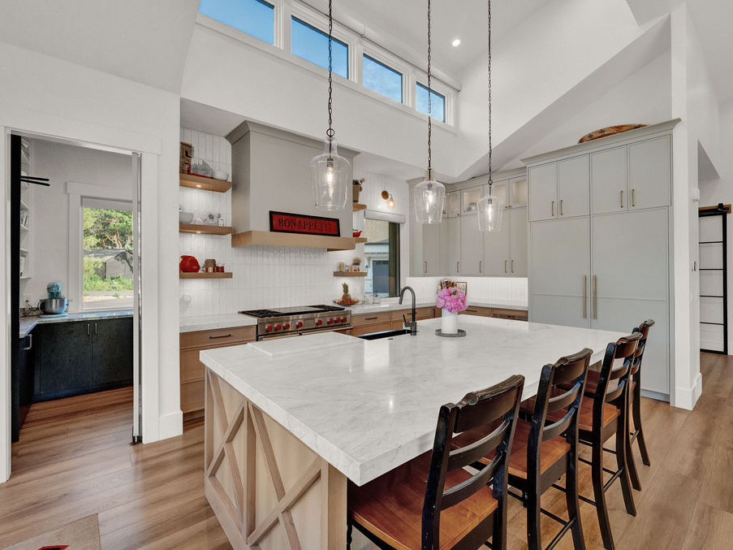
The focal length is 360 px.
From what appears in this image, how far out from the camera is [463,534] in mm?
1052

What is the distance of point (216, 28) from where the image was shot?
316cm

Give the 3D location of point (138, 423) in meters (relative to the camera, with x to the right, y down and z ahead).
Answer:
(-1.73, 1.13, 2.79)

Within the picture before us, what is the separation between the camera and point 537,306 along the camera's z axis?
172 inches

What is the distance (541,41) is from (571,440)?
4.72 meters

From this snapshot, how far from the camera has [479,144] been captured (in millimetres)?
5068

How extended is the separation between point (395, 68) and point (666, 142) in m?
3.21

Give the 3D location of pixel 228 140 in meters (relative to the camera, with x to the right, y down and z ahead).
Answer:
(-1.49, -1.45, 3.96)

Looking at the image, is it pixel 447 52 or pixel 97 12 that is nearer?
pixel 97 12

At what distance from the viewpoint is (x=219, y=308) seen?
12.8 feet

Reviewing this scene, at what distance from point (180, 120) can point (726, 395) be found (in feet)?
20.2

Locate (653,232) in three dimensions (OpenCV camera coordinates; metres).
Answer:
(2.81, -0.41, 3.47)

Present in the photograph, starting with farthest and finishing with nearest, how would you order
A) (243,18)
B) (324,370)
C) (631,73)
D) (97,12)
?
(631,73), (243,18), (97,12), (324,370)

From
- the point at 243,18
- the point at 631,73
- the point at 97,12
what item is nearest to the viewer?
the point at 97,12

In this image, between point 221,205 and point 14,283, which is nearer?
point 14,283

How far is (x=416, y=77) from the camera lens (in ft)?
16.4

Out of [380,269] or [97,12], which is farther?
[380,269]

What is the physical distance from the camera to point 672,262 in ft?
11.0

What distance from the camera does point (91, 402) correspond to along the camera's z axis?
3.62m

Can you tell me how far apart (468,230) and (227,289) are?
3.52 metres

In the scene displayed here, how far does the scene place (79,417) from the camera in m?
3.24

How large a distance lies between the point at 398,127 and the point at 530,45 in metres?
1.95

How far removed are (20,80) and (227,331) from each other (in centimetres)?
222
